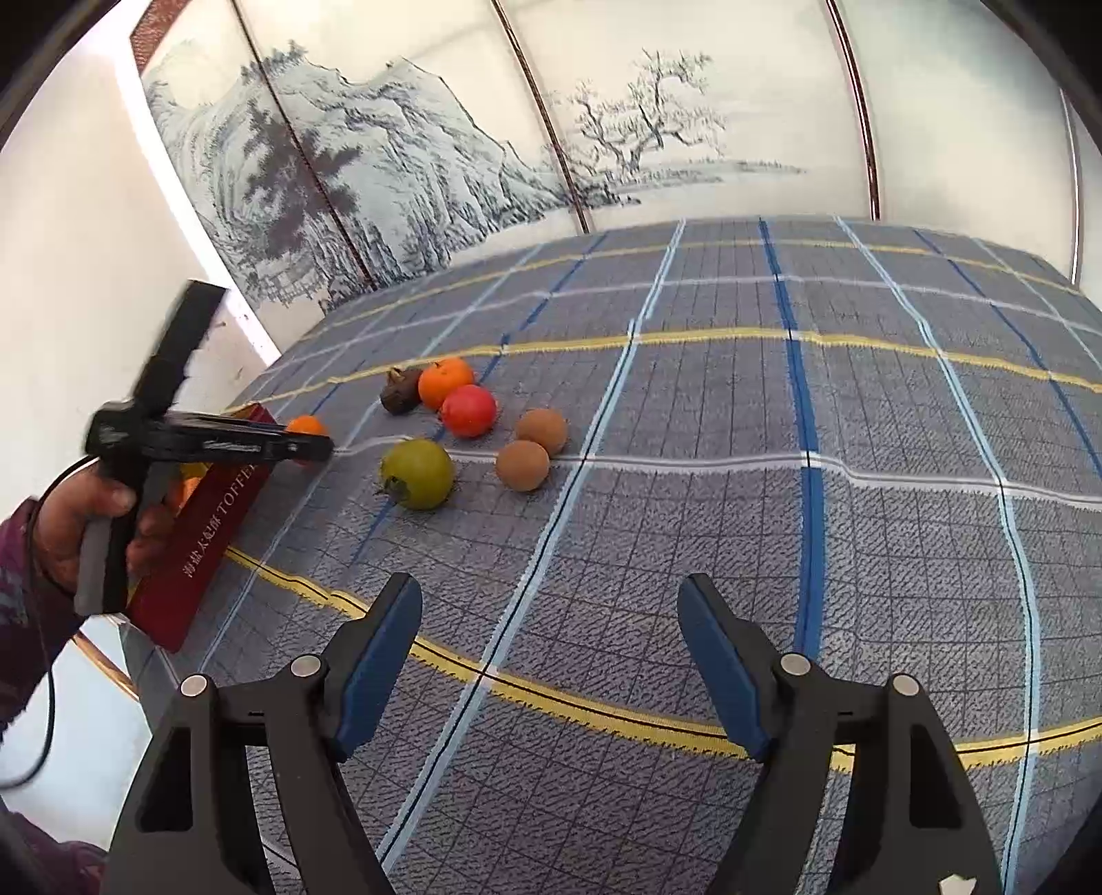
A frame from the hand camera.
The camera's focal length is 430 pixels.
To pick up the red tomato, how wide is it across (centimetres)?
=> 3.1
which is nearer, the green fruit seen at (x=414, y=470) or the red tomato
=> green fruit
